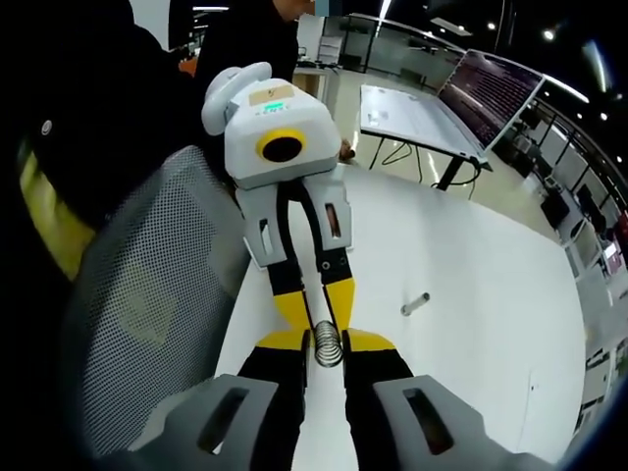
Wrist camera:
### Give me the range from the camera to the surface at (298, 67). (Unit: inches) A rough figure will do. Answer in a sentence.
The z-distance from the camera to the surface at (298, 67) is 57 in.

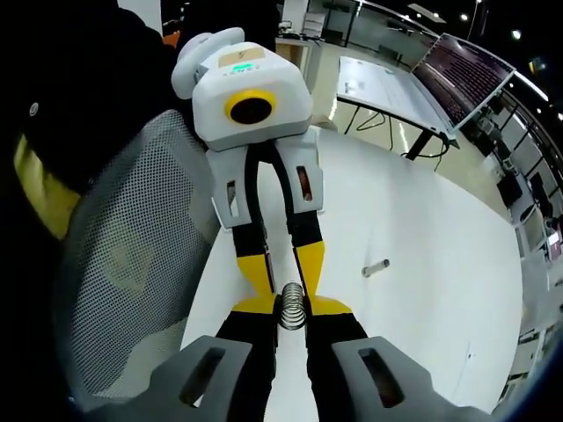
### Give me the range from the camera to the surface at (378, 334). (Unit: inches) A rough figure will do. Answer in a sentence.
The z-distance from the camera to the surface at (378, 334) is 8 in.

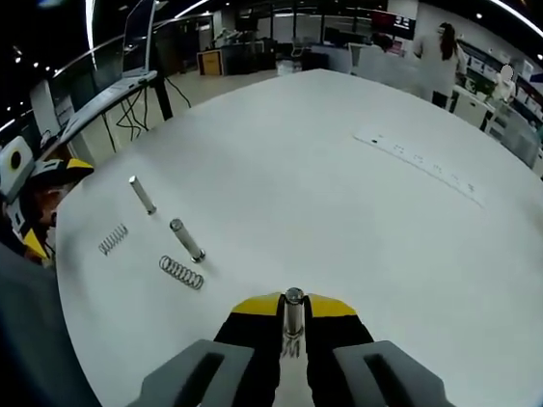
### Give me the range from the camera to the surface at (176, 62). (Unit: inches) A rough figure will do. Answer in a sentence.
The z-distance from the camera to the surface at (176, 62) is 172 in.

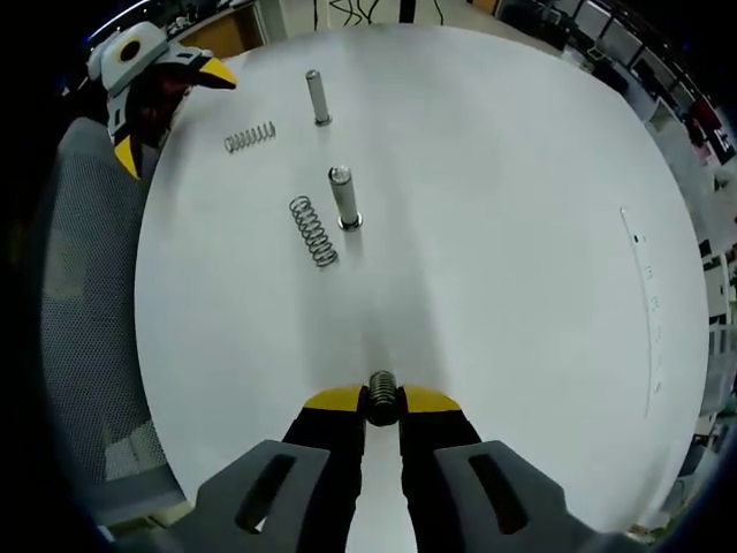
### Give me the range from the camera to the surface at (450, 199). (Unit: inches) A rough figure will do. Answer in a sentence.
The z-distance from the camera to the surface at (450, 199) is 7 in.

